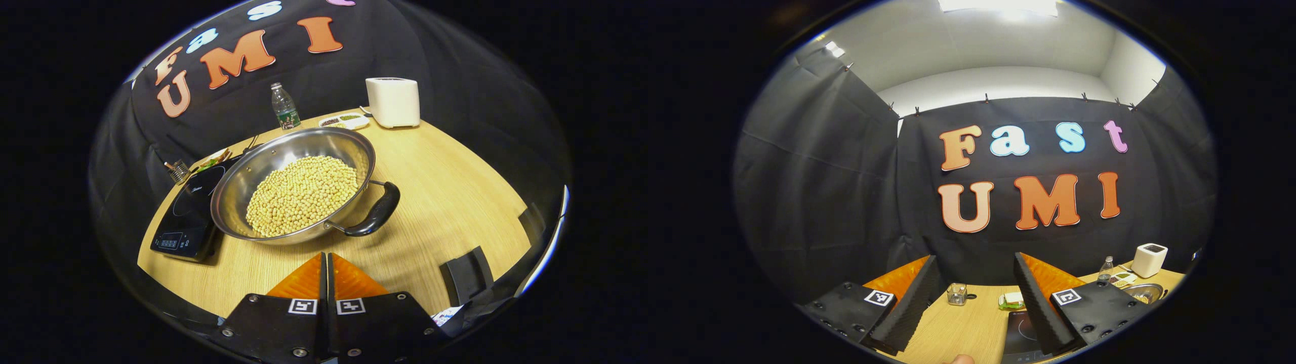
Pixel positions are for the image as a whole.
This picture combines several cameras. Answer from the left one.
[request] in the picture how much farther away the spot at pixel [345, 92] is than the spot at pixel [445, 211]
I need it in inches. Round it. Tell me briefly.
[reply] Roughly 17 in.
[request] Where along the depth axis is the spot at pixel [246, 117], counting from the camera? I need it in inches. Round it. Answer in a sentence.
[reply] Its depth is about 26 in.
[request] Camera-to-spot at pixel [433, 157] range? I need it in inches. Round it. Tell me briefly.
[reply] Around 11 in.
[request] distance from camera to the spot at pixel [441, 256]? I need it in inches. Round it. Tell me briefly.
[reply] About 6 in.
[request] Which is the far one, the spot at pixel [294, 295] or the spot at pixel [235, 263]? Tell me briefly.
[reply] The spot at pixel [235, 263], by depth.
